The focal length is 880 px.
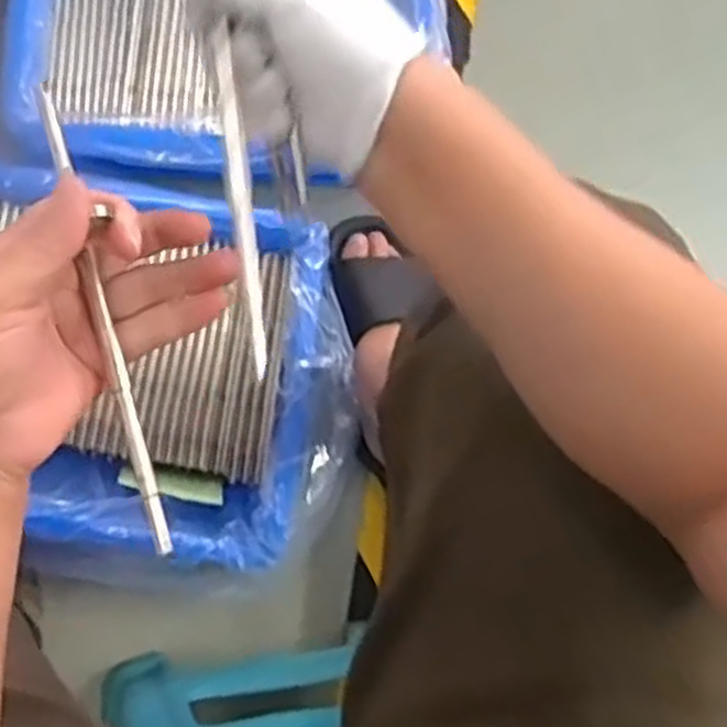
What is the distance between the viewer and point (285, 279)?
79.5cm

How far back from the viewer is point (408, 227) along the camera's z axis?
0.38m

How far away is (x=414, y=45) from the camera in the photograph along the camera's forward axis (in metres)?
0.36

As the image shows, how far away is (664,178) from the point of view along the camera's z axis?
4.129 feet

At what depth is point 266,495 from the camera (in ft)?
2.50

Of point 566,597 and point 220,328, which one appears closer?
point 566,597

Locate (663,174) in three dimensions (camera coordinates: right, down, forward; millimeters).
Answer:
(388, -262, 1258)

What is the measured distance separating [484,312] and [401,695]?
0.21 m

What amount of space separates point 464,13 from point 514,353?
2.416 ft

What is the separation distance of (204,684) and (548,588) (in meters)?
0.37

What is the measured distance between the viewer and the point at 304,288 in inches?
31.03

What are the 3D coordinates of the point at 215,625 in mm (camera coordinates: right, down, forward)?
(-153, 253, 892)

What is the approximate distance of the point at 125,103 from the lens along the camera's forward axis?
86.2 cm

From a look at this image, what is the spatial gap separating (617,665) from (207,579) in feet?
1.31

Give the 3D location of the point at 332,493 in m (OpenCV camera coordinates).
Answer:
(-0.033, 0.106, 0.778)

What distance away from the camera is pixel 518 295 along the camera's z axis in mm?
378

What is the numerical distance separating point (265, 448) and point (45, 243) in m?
0.49

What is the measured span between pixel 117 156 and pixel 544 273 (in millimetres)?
525

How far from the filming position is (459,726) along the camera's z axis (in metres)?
0.47
